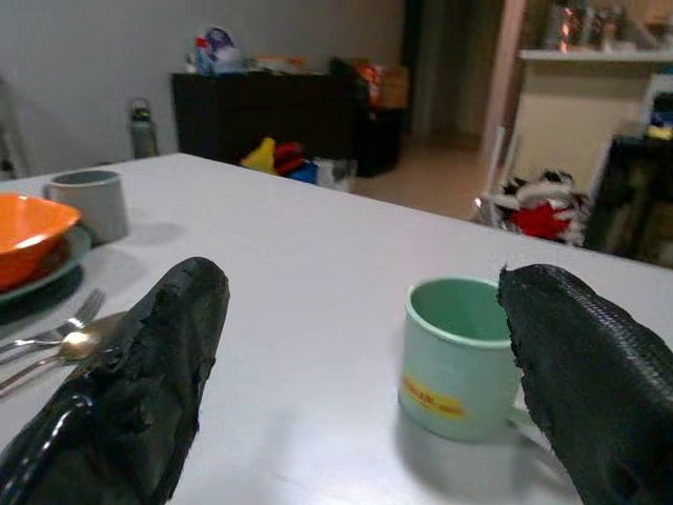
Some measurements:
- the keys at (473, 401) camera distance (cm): keys not found
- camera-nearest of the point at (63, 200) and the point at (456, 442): point at (456, 442)
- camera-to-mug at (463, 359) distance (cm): 23.3
